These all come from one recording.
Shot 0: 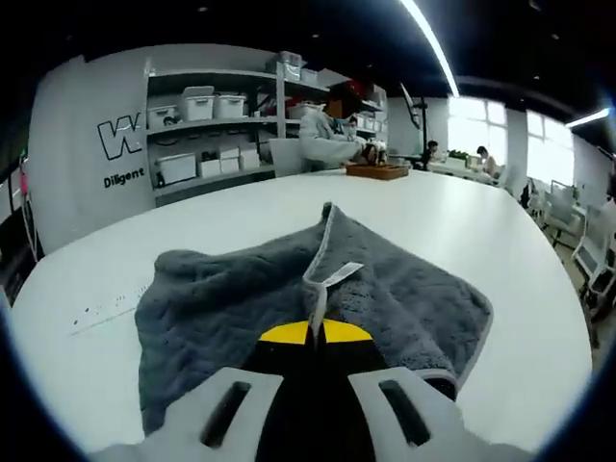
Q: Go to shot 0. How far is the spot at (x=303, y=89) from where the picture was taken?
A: Close to 237.1 cm.
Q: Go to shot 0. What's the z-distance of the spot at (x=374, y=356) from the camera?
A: The camera is 7.0 cm from the spot at (x=374, y=356).
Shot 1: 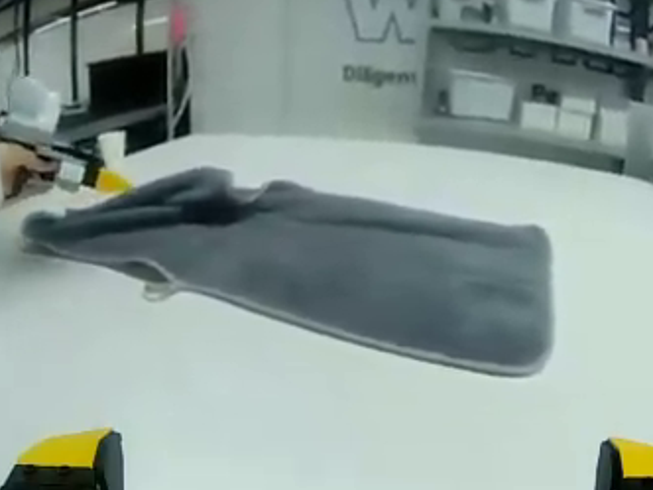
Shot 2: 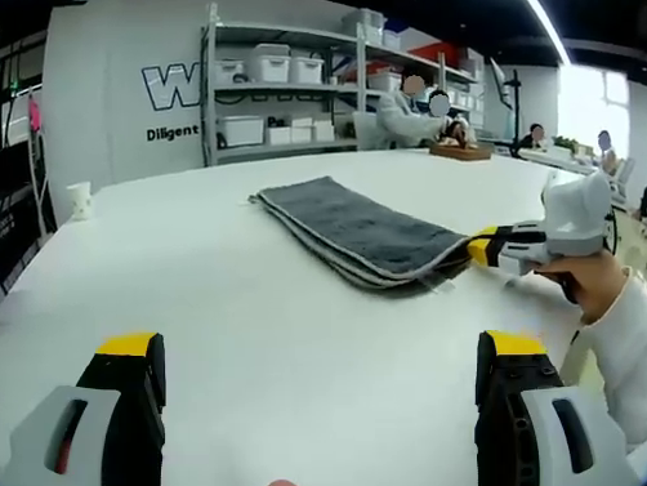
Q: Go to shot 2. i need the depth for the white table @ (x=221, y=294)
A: About 27.1 cm.
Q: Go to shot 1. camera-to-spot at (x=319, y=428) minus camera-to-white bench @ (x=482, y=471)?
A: Looks like 4.0 cm.
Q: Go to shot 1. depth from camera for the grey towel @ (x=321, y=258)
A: 46.2 cm, roughly.
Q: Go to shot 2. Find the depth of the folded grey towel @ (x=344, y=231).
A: It's roughly 35.1 cm from the lens.
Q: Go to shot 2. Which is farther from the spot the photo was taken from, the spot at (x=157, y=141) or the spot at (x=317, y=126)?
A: The spot at (x=317, y=126) is the farther one.
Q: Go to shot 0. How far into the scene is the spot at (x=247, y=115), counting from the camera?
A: Roughly 237.5 cm.
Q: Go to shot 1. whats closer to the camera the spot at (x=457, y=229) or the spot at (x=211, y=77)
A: It looks like the spot at (x=457, y=229) is nearer.
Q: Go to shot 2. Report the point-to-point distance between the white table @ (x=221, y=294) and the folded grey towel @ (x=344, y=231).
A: My estimate is 17.2 cm.
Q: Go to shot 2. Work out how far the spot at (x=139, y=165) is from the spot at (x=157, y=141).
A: About 29.6 cm, straight-line.
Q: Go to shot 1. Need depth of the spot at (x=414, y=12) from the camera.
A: Depth: 241.8 cm.
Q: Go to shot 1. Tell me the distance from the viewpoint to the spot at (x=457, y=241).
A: About 51.4 cm from the camera.
